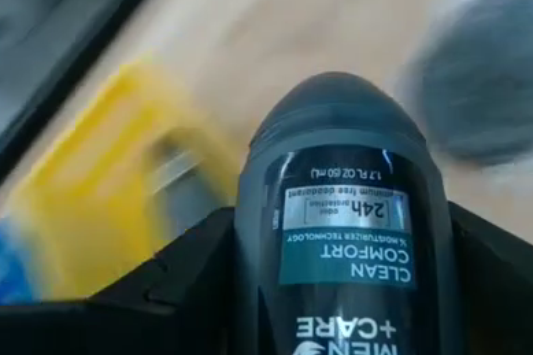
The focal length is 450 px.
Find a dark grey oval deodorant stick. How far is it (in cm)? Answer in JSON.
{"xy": [347, 315], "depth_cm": 6.8}
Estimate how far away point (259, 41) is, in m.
0.309
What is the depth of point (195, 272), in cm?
7.0
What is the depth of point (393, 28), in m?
0.262
